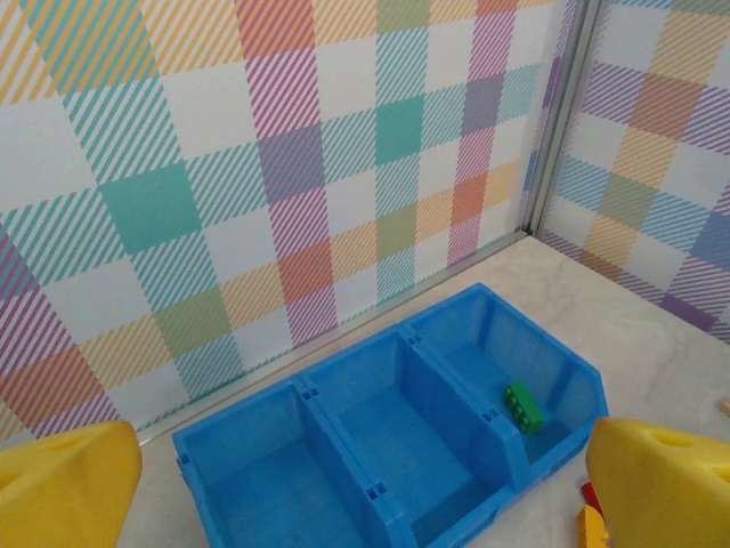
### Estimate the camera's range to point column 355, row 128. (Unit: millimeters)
596 millimeters

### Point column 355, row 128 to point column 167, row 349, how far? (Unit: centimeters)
38.6 centimeters

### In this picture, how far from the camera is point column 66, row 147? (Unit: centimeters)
40.9 centimeters

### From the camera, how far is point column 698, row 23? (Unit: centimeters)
64.6 centimeters

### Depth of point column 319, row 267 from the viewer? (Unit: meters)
0.689 meters

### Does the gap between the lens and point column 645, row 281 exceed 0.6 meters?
Yep

